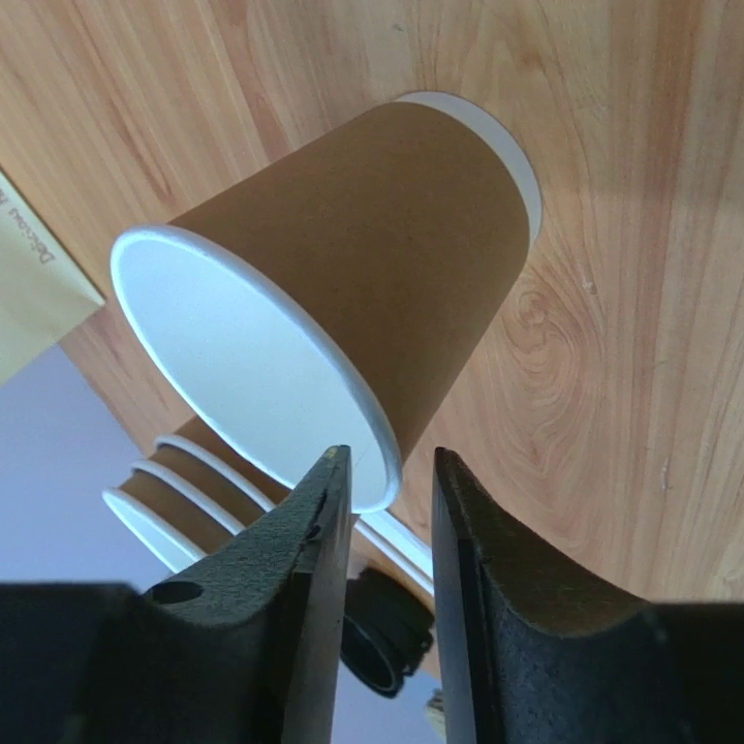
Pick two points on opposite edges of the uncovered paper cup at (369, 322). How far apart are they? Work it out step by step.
Real size ≈ 7.1 cm
Endpoints: (287, 157), (423, 430)
Size in pixels = √((423 − 287)² + (430 − 157)²) = 305 px
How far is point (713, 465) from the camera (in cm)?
22.2
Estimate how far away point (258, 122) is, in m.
0.240
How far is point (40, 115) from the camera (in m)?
0.342
